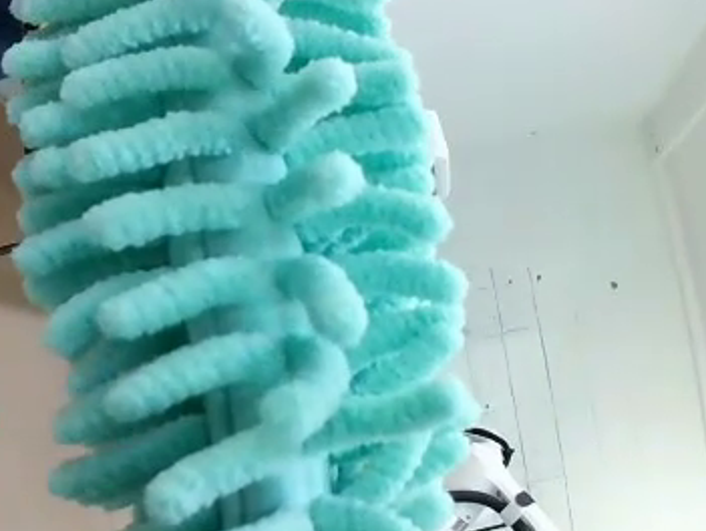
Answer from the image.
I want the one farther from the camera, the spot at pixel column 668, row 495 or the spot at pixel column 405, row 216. spot at pixel column 668, row 495
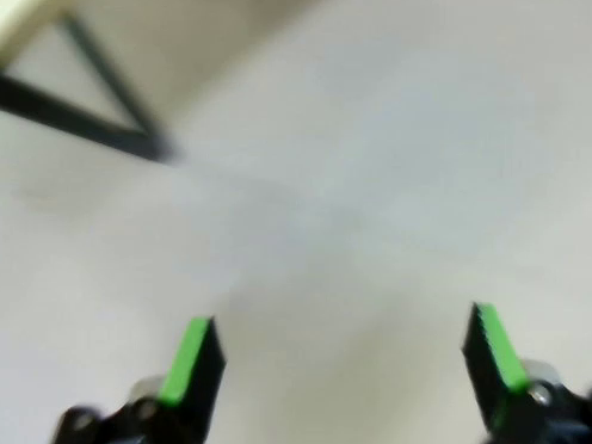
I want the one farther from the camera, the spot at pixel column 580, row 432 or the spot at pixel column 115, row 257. spot at pixel column 115, row 257
